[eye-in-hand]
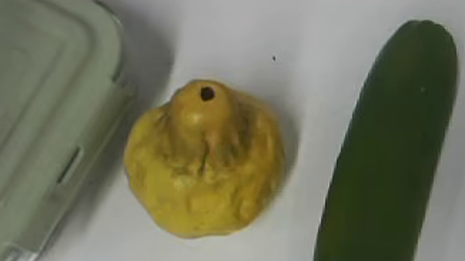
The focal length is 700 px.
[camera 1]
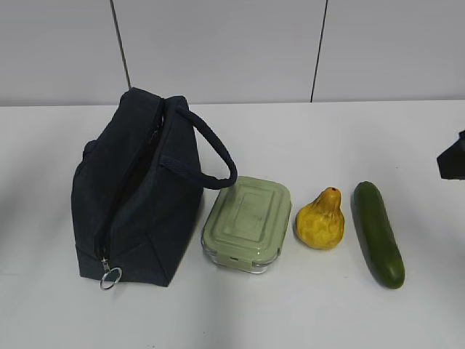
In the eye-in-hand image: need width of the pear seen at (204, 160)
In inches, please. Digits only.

2.8

